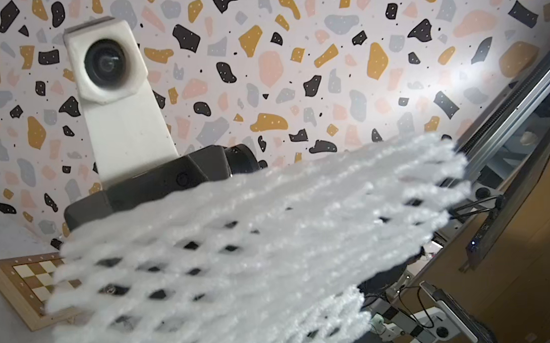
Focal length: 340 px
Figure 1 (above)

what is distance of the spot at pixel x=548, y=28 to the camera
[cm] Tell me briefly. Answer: 78.6 cm, roughly.
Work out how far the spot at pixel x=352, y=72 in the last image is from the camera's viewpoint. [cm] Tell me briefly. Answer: Close to 75.3 cm.
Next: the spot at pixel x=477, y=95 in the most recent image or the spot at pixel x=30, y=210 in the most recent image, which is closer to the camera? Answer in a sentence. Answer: That would be the spot at pixel x=30, y=210 in the most recent image.
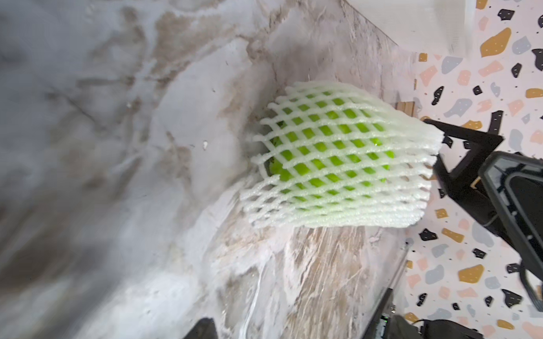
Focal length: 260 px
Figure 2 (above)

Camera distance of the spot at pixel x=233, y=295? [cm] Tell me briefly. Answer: Roughly 15.4 cm.
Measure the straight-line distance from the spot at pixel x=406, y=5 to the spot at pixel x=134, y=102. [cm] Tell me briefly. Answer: Estimated: 21.0 cm.
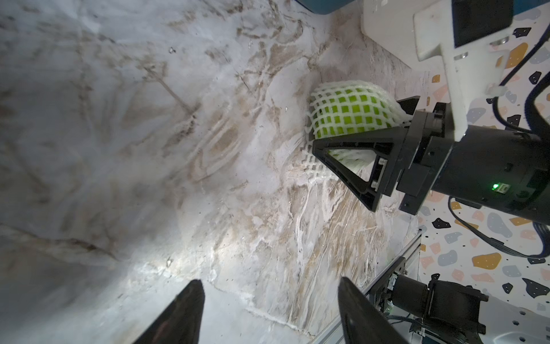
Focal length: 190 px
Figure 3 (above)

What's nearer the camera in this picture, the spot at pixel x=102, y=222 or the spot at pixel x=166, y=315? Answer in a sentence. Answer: The spot at pixel x=166, y=315 is the nearer one.
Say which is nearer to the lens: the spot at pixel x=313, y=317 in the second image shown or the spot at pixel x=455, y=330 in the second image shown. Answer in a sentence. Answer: That would be the spot at pixel x=313, y=317 in the second image shown.
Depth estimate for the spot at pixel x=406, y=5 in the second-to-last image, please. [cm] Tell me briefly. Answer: Around 20.3 cm.
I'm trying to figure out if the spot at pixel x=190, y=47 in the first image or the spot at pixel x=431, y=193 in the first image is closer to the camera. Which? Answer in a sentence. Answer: The closer one is the spot at pixel x=431, y=193 in the first image.
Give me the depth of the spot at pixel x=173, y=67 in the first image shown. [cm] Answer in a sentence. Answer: That's 68.2 cm.
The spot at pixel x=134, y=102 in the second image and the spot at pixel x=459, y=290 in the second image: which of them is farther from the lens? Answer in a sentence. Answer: It's the spot at pixel x=459, y=290 in the second image.
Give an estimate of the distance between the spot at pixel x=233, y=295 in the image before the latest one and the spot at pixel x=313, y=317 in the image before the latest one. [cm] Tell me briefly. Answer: Somewhere around 12.0 cm.
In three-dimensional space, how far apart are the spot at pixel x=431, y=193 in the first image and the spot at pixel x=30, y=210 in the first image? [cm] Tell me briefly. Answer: Looks like 78.2 cm.
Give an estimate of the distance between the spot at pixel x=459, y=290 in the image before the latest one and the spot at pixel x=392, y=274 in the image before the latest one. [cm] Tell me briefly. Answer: Roughly 25.1 cm in a straight line.
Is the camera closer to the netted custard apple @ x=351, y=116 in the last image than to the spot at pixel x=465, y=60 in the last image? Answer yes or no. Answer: No.
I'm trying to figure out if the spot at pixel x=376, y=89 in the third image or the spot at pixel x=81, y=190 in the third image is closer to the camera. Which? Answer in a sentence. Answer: I'd say the spot at pixel x=81, y=190 in the third image.
